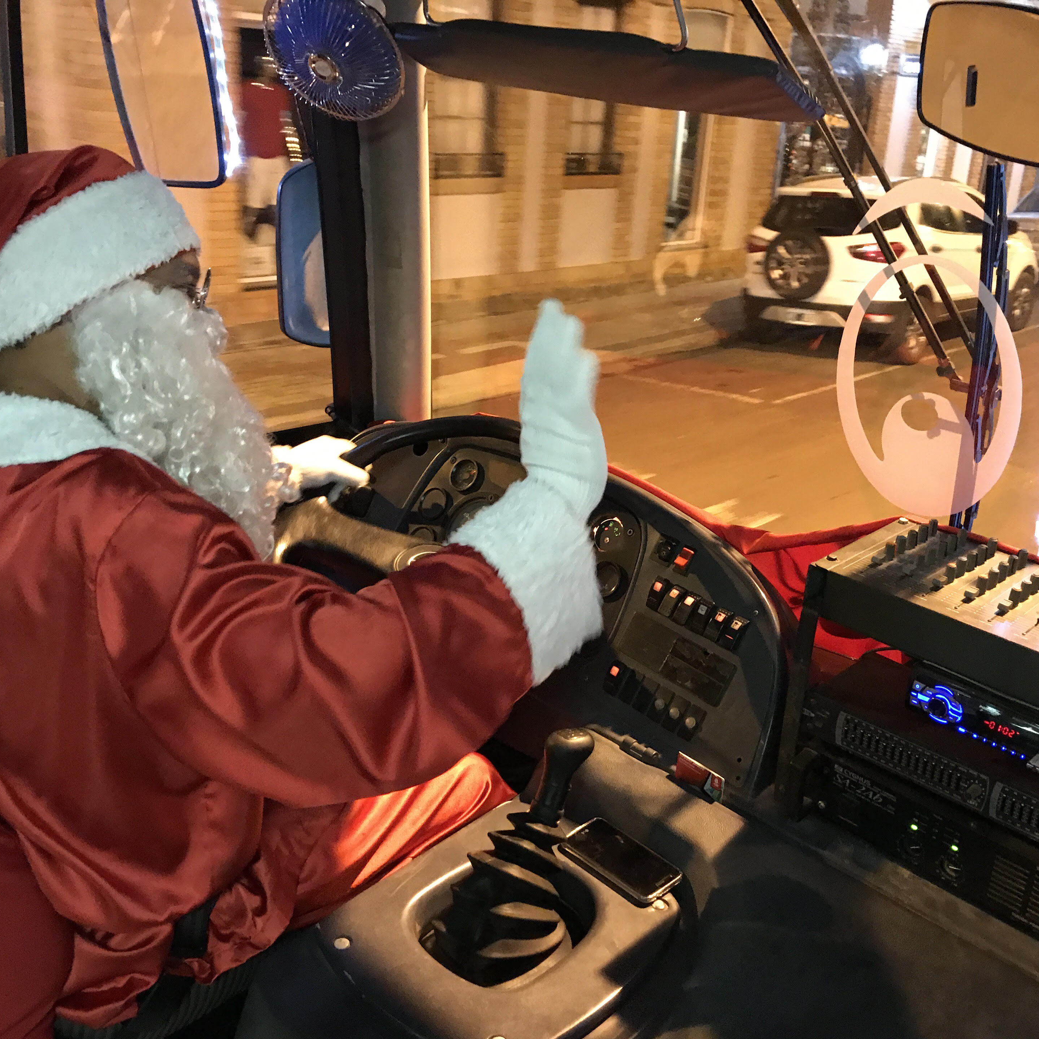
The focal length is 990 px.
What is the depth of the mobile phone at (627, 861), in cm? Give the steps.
Edge pixels: (574, 830), (667, 891)
True span across the view: about 18.2 cm
Span in pixels = sqrt((667 - 574)^2 + (891 - 830)^2) = 111 px
Depth = focal length * true span / span in pixels = 990 * 18.2 / 111 = 162.3 cm
